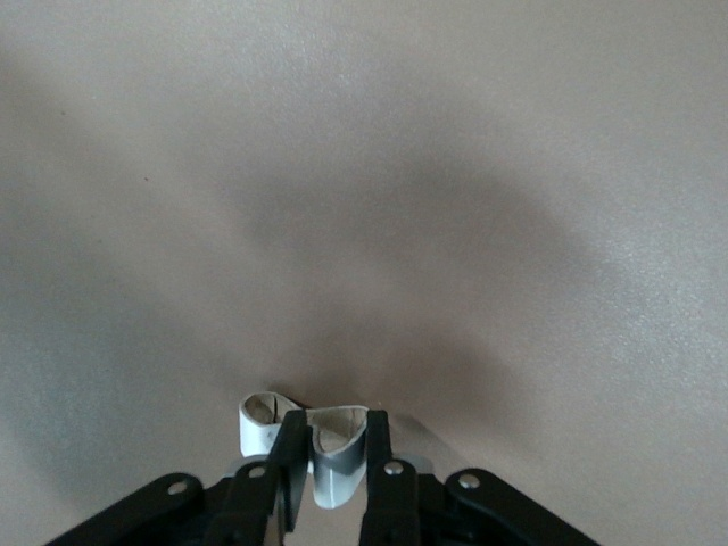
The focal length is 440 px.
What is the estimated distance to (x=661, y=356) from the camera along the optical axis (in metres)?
0.139

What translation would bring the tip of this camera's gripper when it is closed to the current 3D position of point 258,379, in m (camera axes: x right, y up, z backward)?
(-0.034, 0.017, -0.017)

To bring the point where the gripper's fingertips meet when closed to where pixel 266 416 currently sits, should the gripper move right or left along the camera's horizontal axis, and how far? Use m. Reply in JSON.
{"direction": "left", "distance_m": 0.028}

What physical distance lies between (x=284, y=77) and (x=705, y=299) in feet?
0.530

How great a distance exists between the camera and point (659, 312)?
138 mm

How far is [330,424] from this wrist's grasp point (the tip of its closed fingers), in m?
0.005

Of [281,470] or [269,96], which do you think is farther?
[269,96]

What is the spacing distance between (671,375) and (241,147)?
0.172m

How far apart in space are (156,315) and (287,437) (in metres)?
0.093

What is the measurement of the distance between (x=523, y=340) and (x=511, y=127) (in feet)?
0.235

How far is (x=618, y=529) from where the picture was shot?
14.7 cm

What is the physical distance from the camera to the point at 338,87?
16.0 cm

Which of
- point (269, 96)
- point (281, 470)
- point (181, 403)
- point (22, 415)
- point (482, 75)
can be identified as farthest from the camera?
point (22, 415)

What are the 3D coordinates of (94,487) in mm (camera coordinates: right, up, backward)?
(-132, -103, -212)

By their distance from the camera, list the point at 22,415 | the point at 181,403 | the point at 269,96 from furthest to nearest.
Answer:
the point at 22,415 → the point at 181,403 → the point at 269,96

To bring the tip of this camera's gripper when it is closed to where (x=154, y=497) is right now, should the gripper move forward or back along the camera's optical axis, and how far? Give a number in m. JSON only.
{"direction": "back", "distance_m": 0.059}

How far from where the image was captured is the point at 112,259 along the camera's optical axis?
0.196 m

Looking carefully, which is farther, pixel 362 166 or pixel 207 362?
pixel 207 362

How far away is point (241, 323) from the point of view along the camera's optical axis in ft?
0.593

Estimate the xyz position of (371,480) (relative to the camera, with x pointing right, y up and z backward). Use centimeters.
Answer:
(0.1, -5.4, -11.5)

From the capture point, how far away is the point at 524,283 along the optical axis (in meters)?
0.149

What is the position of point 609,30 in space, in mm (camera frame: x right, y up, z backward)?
(75, 76, -135)

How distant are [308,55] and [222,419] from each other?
0.151 meters

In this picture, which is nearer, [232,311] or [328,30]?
[328,30]

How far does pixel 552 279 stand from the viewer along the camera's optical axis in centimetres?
14.6

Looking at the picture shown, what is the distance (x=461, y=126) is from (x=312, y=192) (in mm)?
59

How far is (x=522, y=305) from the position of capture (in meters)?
0.149
